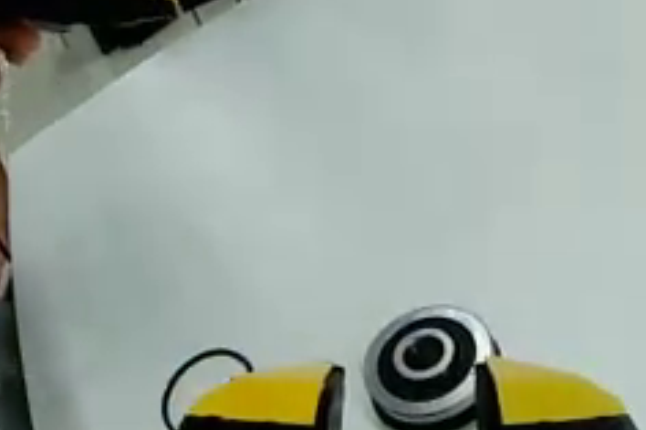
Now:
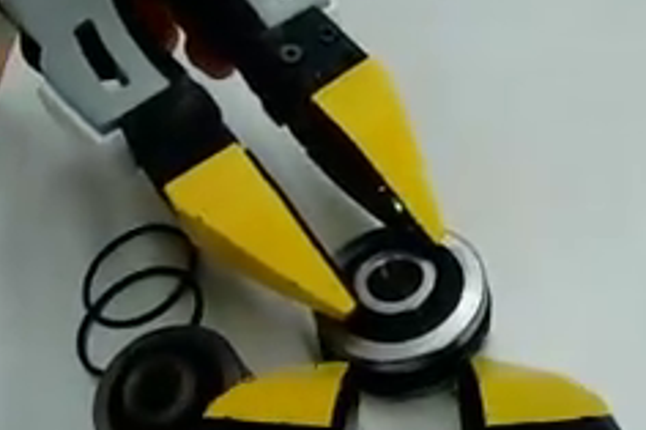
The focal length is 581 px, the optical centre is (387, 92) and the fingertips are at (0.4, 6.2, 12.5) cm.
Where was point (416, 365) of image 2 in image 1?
[441, 417]
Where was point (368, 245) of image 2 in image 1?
[399, 327]
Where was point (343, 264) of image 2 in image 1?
[381, 346]
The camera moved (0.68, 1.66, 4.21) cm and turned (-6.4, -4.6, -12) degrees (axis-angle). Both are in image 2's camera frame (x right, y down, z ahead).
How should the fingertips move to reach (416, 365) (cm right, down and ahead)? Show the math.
Match in image 1: (441, 417)
Lens distortion: too large to triangulate
Estimated depth ≈ 11.6 cm
Right of the camera ≈ 0.6 cm
Down from the camera ≈ 5.9 cm
Offset = (right, down, depth) − fingertips = (0.6, 5.9, 11.6) − (0.4, 6.2, 12.5) = (0.2, -0.3, -0.9) cm
Would the fingertips close on that exact spot? yes
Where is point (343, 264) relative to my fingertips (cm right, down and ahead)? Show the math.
Match in image 1: (381, 346)
Lens distortion: too large to triangulate
Estimated depth ≈ 13.4 cm
Right of the camera = (x − centre x) × depth ÷ focal length = (343 − 387) × 13.4 ÷ 581 = -1.0 cm
Down from the camera = (y − centre y) × depth ÷ focal length = (264 − 92) × 13.4 ÷ 581 = 4.0 cm
Offset = (right, down, depth) − fingertips = (-1.0, 4.0, 13.4) − (0.4, 6.2, 12.5) = (-1.4, -2.2, 0.9) cm
Would the fingertips close on that exact spot? no
